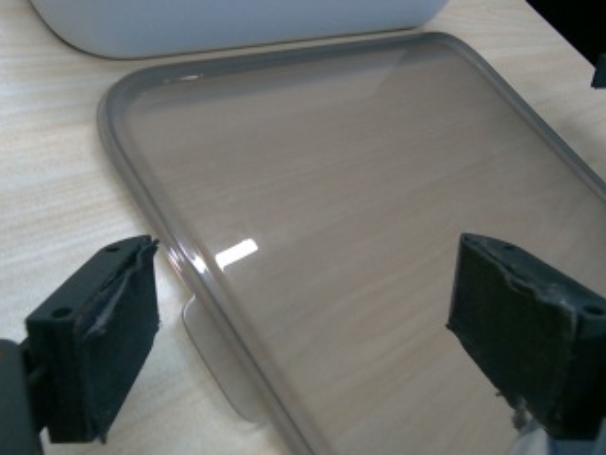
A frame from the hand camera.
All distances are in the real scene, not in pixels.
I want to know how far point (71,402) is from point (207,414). The distance is about 6.7 centimeters.
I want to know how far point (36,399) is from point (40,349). The distance is about 0.7 centimeters.
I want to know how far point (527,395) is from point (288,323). The distance is about 8.8 centimeters.
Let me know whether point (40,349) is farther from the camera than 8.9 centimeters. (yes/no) no
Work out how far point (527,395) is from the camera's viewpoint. 7.6 centimeters.
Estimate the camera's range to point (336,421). It's 14.1 centimeters away.
